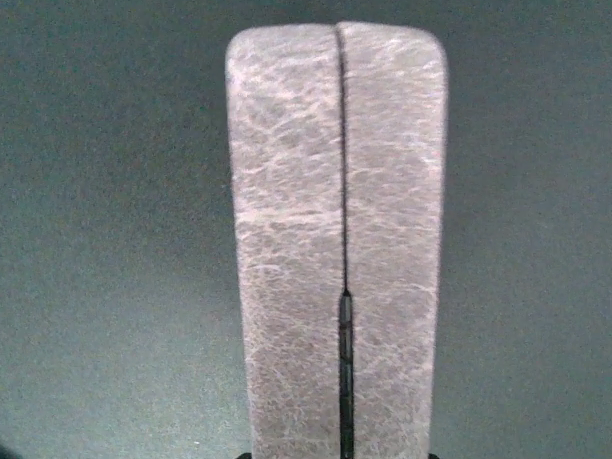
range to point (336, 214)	7.0 cm.
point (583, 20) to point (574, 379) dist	12.3 cm.
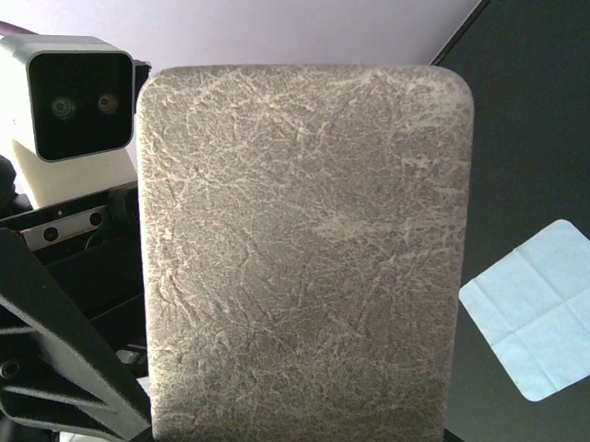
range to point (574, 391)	35.8 cm.
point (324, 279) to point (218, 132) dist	3.4 cm.
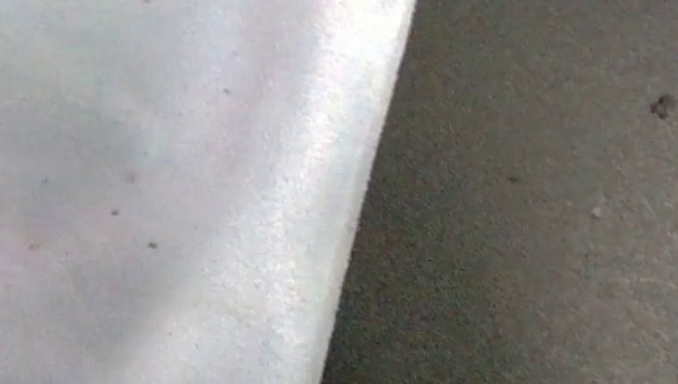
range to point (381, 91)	11.0 cm.
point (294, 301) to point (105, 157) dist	3.5 cm.
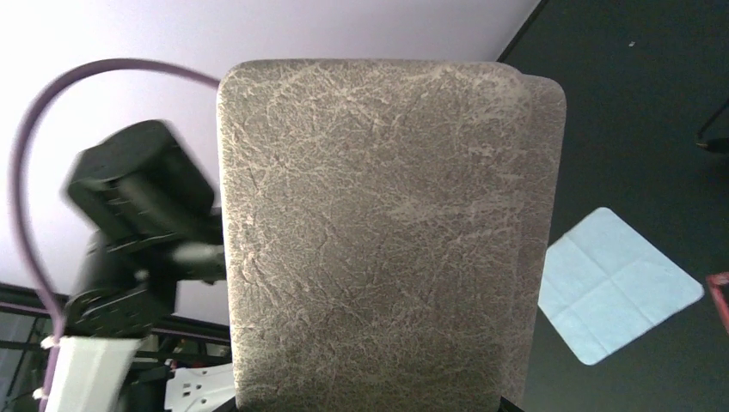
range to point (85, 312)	26.3 cm.
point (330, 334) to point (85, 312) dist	26.7 cm.
